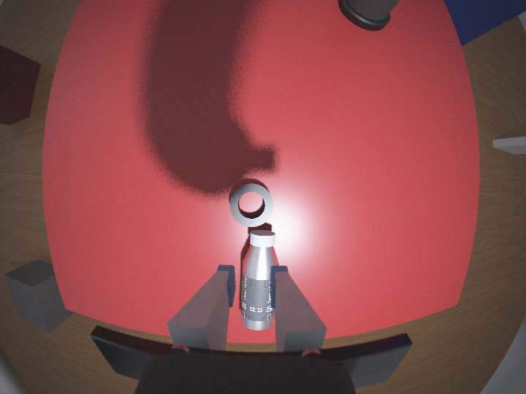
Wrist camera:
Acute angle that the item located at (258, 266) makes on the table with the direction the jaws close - 87°
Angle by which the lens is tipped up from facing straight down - 5°
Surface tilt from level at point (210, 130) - 0°
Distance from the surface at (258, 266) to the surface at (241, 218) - 0.060 m
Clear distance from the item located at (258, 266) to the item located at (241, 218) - 0.006 m
